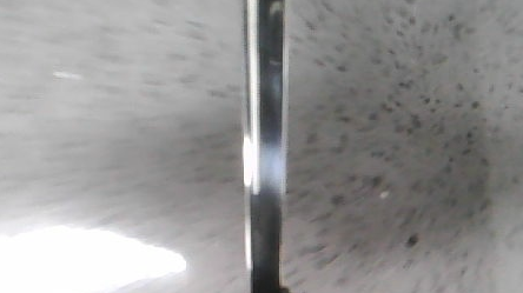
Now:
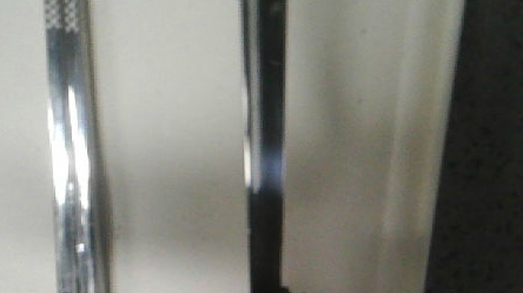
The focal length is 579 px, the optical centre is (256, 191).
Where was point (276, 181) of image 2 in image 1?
moved
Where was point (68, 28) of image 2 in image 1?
out of view
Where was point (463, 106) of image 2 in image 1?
out of view
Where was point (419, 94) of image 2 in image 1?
out of view
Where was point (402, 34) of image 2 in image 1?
out of view
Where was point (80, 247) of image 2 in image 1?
out of view
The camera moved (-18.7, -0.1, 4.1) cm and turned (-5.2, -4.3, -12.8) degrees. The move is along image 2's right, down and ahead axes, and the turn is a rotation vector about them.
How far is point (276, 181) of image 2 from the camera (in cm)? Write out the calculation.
Match in image 1: it moved, so can't triangulate
Depth by eye: about 10.1 cm
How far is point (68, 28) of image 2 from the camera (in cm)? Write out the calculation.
Match in image 1: out of view, so can't triangulate
Depth by eye: about 13.3 cm
